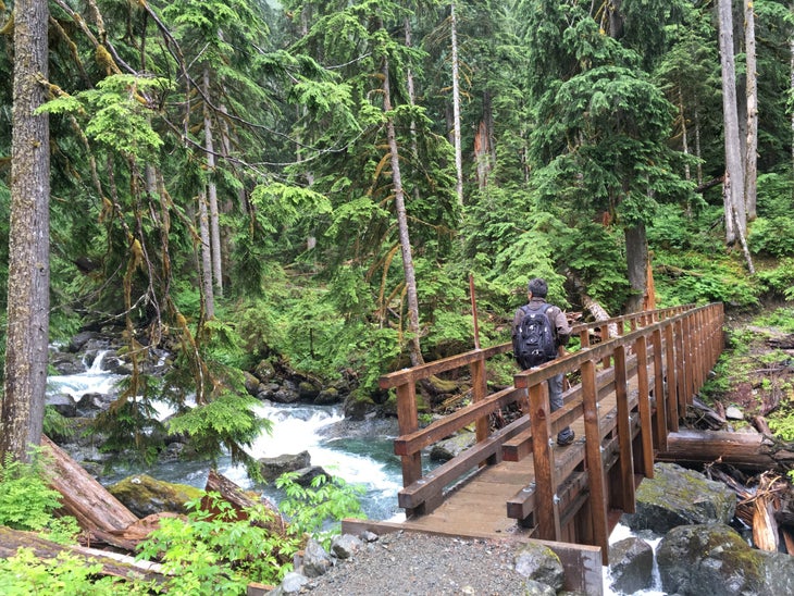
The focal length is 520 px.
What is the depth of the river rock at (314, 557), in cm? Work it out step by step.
Opposite edges: (312, 538), (312, 577)
True span ≈ 25.5 cm
Span in the image = 577 − 538 = 39 px
Distance = focal length × true span ÷ span in the image = 520 × 25.5 ÷ 39 = 340.0 cm
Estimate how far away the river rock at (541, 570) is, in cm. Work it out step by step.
Opposite edges: (515, 557), (563, 578)
True span ≈ 31.9 cm
Span in the image = √((563 − 515)² + (578 − 557)²) = 52 px
Distance = focal length × true span ÷ span in the image = 520 × 31.9 ÷ 52 = 319.0 cm
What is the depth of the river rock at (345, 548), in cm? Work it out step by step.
Opposite edges: (330, 544), (363, 544)
True span ≈ 22.0 cm
Span in the image = 363 − 330 = 33 px
Distance = focal length × true span ÷ span in the image = 520 × 22.0 ÷ 33 = 346.7 cm
